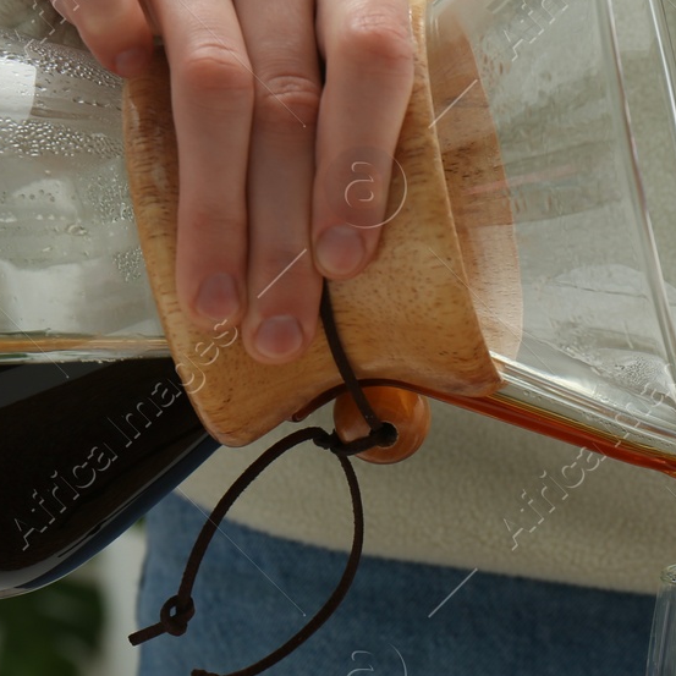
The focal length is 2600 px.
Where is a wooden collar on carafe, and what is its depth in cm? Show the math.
Pixel: (366, 307)
Edge pixels: (150, 282), (511, 256)
Span in pixels = √((511 − 150)² + (282 − 256)²) = 362 px
True span ≈ 7.7 cm
Distance from the camera = focal length × true span ÷ span in pixels = 2600 × 7.7 ÷ 362 = 55.3 cm
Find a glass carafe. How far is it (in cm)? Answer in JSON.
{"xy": [42, 275], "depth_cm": 56.1}
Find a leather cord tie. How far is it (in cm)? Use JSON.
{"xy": [243, 481], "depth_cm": 60.6}
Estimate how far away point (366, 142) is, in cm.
53.9
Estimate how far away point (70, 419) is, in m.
0.574
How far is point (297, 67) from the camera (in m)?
0.553
